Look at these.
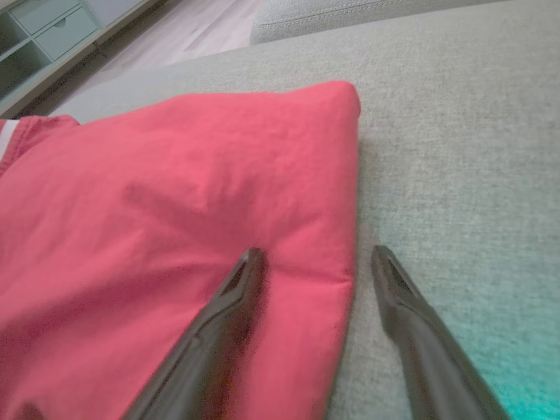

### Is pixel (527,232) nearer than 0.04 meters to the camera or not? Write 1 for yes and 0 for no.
0

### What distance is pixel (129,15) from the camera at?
2.295 meters.

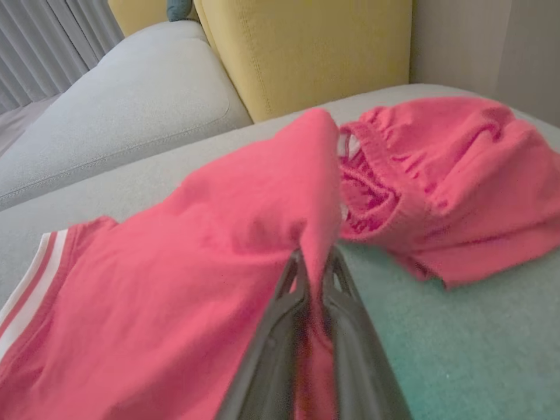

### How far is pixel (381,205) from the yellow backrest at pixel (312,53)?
0.395 meters.

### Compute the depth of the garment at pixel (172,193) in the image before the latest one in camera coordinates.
0.106 meters.

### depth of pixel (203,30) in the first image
1.828 meters.

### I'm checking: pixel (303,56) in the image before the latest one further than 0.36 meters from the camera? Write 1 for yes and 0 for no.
0

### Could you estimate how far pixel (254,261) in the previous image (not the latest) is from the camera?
0.097 meters.

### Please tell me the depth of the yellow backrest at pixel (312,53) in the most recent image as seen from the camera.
0.475 meters.

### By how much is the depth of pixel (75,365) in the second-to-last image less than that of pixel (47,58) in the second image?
2.989 meters.

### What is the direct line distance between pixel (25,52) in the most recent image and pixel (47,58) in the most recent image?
0.174 meters.

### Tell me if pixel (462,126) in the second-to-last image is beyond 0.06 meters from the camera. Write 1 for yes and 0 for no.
1

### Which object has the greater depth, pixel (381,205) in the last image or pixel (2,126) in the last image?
Pixel (2,126) in the last image.

